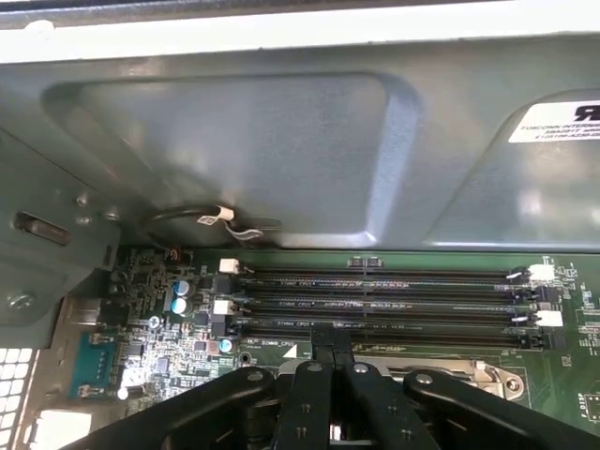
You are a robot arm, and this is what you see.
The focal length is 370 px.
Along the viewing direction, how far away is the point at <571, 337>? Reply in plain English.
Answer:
The point at <571, 337> appears at a camera distance of 17.2 cm.
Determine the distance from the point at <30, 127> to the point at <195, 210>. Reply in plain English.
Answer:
Straight-line distance, the point at <30, 127> to the point at <195, 210>: 6.3 cm.
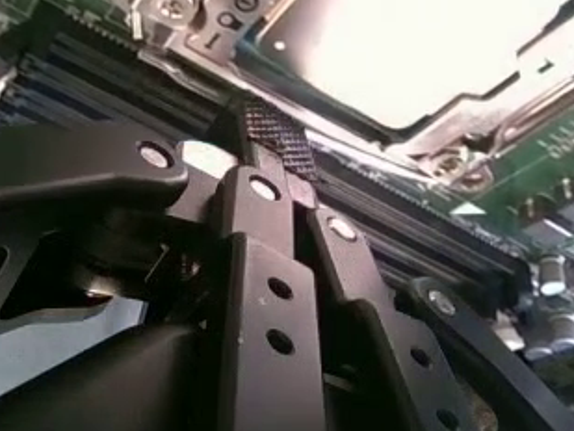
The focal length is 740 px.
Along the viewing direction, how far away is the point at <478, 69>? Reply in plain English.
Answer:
The point at <478, 69> appears at a camera distance of 13.9 cm.
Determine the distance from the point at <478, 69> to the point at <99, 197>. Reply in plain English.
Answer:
Straight-line distance, the point at <478, 69> to the point at <99, 197>: 7.7 cm.
